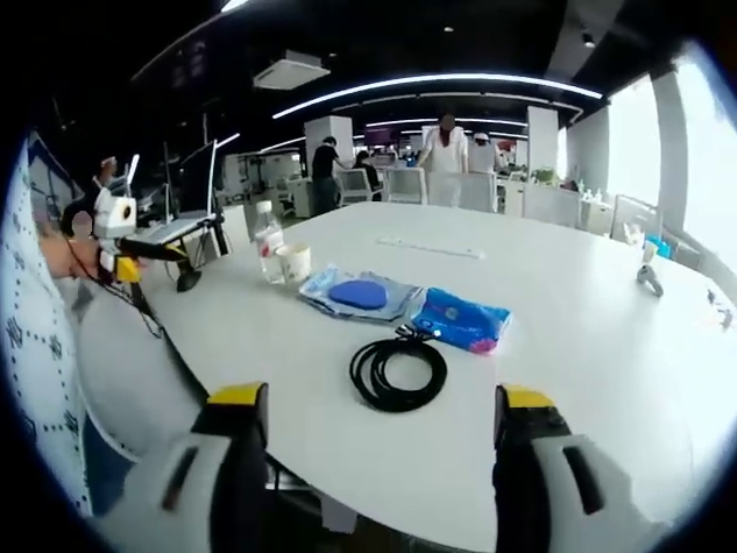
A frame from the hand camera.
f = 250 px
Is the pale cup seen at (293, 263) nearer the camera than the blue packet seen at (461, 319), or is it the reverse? the blue packet
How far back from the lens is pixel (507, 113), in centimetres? 404.9 centimetres
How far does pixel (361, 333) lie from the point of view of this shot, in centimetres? 35.0 centimetres
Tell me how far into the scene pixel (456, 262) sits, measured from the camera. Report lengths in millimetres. 551 millimetres
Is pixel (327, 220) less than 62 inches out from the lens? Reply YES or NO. YES
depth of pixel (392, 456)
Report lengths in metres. 0.179 metres
